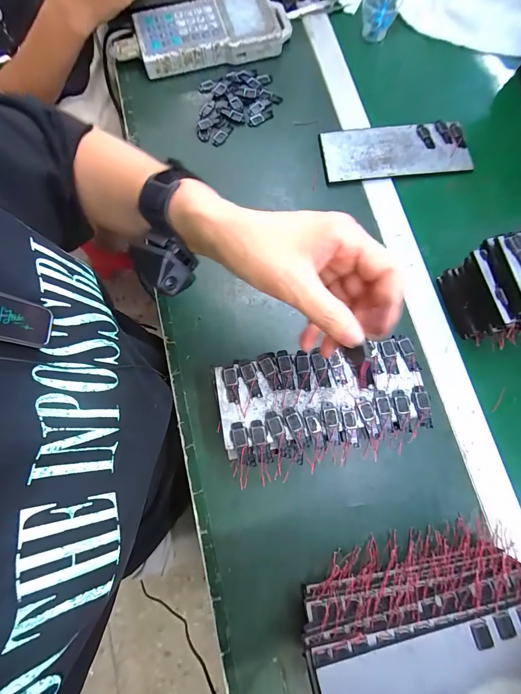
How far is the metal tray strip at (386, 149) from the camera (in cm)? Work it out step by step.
Edges: (322, 160), (467, 145)
Physical size ≈ 20.0 cm
Apparent size = sqrt((467 - 322)^2 + (160 - 145)^2) = 146 px
Focal length ≈ 320 px
Depth = focal length * physical size / apparent size = 320 * 20.0 / 146 = 43.8 cm
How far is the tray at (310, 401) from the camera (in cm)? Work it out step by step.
Edges: (219, 415), (426, 389)
Physical size ≈ 20.4 cm
Apparent size = sqrt((426 - 219)^2 + (415 - 389)^2) = 209 px
Depth = focal length * physical size / apparent size = 320 * 20.4 / 209 = 31.2 cm
